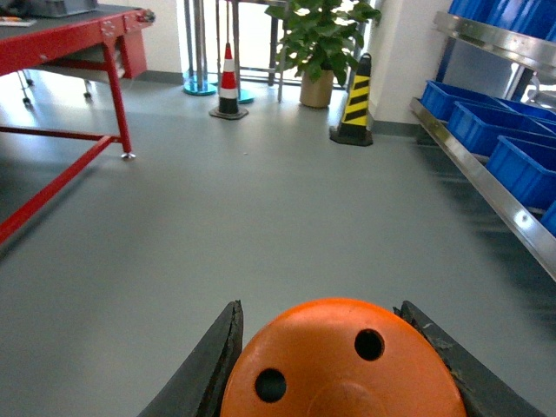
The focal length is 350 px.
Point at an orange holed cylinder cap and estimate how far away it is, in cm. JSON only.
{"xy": [333, 356], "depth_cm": 6.7}
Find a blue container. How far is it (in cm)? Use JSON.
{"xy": [524, 165], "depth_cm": 149.4}
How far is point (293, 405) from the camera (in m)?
0.064
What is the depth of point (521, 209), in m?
1.418
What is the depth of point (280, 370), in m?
0.067
